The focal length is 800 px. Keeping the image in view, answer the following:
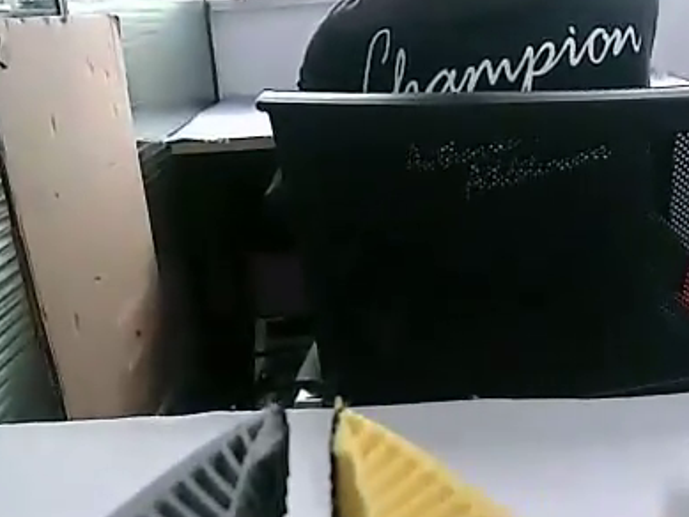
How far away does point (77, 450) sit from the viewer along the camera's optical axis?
38.2 cm

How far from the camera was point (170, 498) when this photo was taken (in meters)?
0.10

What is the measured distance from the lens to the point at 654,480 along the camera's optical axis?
0.36m

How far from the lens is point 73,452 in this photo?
0.38 metres

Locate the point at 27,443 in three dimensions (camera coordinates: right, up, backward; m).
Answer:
(-0.153, -0.089, -0.387)

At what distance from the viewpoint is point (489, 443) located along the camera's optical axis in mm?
384

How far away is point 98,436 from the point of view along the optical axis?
391 mm

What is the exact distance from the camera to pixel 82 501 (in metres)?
0.35

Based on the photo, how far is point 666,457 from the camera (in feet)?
1.23

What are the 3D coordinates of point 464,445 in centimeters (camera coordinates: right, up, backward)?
(5.7, -8.9, -38.3)

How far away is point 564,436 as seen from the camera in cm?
38.7

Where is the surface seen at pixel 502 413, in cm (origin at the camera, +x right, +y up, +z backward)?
(7.9, -7.8, -40.3)
